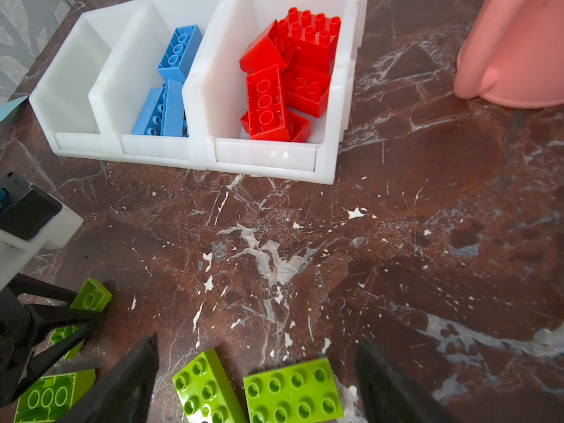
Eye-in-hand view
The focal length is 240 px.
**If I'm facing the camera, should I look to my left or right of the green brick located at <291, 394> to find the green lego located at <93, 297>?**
right

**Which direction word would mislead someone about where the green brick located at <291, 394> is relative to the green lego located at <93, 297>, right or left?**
left

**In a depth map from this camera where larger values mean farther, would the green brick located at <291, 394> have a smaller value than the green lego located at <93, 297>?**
yes

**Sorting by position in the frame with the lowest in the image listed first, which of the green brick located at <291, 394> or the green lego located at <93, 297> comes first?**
the green brick

